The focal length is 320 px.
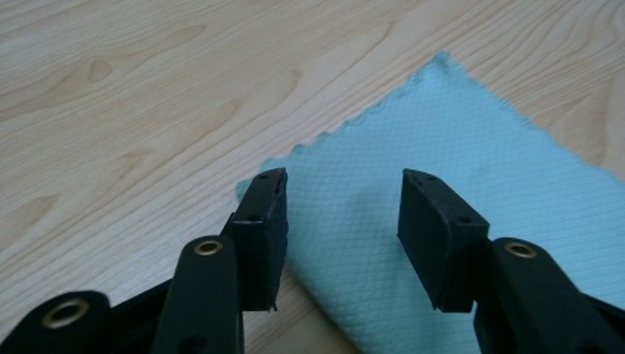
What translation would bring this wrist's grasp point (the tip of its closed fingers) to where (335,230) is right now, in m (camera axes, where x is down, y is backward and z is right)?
(0.013, -0.007, -0.001)

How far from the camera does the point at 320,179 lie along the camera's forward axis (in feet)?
0.430

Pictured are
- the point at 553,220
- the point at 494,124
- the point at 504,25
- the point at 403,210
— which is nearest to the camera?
the point at 403,210

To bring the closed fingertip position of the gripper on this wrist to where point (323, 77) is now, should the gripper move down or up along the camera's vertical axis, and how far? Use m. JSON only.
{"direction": "up", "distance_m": 0.057}

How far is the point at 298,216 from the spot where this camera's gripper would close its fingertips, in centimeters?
1.9

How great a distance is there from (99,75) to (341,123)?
0.122 metres

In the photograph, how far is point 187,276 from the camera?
60mm

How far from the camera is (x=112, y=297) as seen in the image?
0.109m

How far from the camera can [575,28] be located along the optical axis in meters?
0.177

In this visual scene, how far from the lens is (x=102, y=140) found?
13.9 centimetres

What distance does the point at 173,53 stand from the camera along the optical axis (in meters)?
0.164

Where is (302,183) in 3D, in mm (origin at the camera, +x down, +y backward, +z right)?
(3, -130, -4)

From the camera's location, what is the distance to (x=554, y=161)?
0.445 ft

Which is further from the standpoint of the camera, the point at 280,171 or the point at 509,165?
the point at 509,165

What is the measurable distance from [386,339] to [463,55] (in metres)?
0.143

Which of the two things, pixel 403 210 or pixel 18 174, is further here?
pixel 18 174

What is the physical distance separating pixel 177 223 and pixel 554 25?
22.1 cm

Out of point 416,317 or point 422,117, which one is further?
point 422,117

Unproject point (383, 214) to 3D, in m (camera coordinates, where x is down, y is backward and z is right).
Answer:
(0.014, -0.124, 0.028)

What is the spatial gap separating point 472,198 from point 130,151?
14.4 centimetres

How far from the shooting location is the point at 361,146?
13.9cm

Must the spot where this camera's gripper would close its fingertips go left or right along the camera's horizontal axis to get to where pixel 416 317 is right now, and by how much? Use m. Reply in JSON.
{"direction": "right", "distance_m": 0.025}

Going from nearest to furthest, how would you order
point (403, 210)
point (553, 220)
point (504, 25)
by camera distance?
point (403, 210) < point (553, 220) < point (504, 25)

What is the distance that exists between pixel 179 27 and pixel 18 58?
0.263 ft

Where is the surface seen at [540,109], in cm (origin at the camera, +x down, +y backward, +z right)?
(-3.2, -14.9, 10.7)

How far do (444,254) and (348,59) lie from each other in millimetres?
121

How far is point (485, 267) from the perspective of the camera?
0.069 meters
